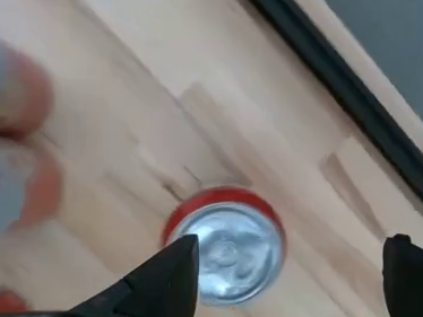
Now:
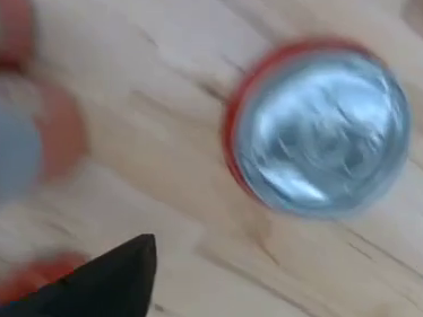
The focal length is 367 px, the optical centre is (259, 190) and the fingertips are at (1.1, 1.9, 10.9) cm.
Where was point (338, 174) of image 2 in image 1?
[232, 280]
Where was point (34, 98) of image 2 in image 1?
[28, 164]
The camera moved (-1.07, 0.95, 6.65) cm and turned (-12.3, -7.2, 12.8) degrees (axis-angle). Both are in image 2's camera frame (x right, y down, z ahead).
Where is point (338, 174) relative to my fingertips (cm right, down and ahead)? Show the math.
Match in image 1: (232, 280)
Lens distortion: small
Corrected for the turn = (232, 280) rotated by (12.3, 7.2, -12.8) degrees = (289, 199)
Shift in x = 289 - 338 = -49 px
Pixels from centre = 289 - 259 = 30 px
Depth = (focal length × move right - pixels from centre × move ahead) / shift = (367 × (-1.07) - 30 × 6.65) / (-49) = (-392.69 - 199.5) / (-49) = -592.19 / (-49) = 12.1 cm
Right of the camera = (x - centre x) × depth / focal length = (338 - 259) × 12.1 / 367 = 2.6 cm
Down from the camera = (y - centre y) × depth / focal length = (174 - 190) × 12.1 / 367 = -0.5 cm
Offset = (right, down, depth) - fingertips = (2.6, -0.5, 12.1) - (1.1, 1.9, 10.9) = (1.5, -2.4, 1.2) cm
Between the fingers? no
